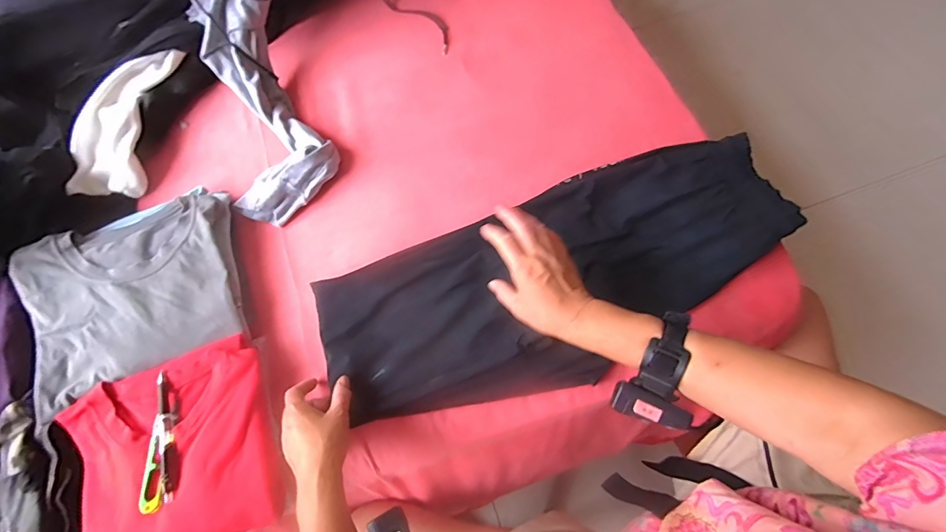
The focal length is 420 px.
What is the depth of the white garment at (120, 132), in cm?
67.9
